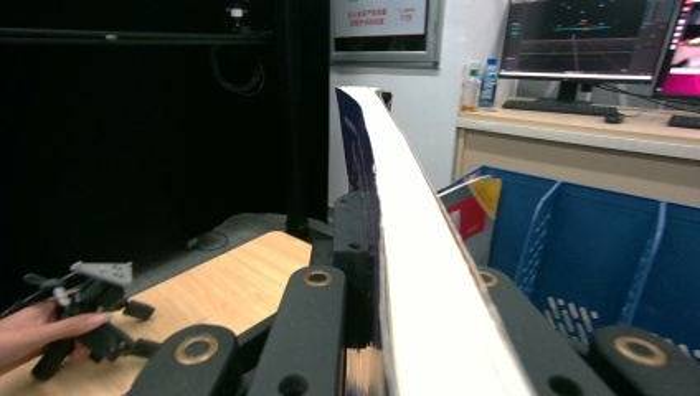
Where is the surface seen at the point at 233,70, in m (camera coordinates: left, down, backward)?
(0.520, -0.579, -1.617)

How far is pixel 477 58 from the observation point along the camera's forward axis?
1.539 metres

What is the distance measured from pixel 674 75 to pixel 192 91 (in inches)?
74.81

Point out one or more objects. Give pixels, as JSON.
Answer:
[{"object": "book", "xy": [413, 248]}]

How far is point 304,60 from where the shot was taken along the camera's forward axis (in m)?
1.628

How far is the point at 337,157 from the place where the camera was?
2.034 m

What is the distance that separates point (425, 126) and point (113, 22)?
126.3 centimetres

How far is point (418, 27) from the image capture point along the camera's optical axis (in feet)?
4.945

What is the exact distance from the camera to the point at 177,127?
4.942ft

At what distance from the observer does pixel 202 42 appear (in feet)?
4.513

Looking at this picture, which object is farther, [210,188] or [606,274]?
[210,188]

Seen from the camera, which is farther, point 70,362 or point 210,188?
point 210,188

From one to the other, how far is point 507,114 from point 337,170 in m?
0.956

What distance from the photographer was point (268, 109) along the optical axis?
71.01 inches

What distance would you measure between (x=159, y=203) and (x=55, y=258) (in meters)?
0.405

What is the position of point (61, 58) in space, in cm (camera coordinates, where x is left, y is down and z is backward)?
(91.1, -44.3, -113.1)

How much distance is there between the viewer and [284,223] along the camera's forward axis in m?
2.121

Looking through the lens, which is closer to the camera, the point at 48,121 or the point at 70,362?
the point at 70,362
